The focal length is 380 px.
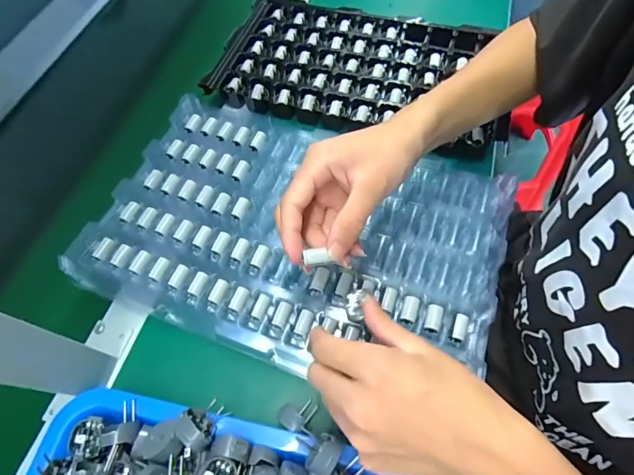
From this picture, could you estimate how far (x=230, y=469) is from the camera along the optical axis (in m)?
0.27

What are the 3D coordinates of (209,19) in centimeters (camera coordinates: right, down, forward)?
(-36.3, -73.4, 127.8)

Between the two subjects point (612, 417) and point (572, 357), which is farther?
point (572, 357)

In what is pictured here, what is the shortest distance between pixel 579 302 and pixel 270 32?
0.49 m

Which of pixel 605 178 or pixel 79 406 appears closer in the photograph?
pixel 605 178

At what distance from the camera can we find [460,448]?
213mm

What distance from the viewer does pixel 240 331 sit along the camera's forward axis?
1.035ft

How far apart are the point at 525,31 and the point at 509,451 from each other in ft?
1.16

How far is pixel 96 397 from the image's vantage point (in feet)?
0.99

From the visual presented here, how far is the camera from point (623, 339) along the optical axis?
0.20 metres

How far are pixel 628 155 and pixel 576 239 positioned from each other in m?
0.06

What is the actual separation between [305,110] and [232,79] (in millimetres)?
107

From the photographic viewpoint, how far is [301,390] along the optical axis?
33.0 centimetres

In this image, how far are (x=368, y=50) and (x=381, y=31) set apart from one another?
39 millimetres

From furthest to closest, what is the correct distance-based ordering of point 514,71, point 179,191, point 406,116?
point 179,191 > point 514,71 > point 406,116

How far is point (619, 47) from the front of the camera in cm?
26.0

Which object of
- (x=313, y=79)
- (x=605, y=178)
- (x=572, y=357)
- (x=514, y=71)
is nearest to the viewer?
(x=605, y=178)

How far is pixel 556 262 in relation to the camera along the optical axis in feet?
0.83

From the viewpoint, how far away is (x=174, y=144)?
1.349 feet

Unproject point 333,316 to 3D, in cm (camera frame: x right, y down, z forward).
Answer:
(1.4, 6.5, 31.8)

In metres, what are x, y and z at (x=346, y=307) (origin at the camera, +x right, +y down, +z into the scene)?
(0.024, 0.058, 0.320)

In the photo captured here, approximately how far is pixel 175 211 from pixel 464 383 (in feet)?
0.95

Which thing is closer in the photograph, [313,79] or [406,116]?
[406,116]
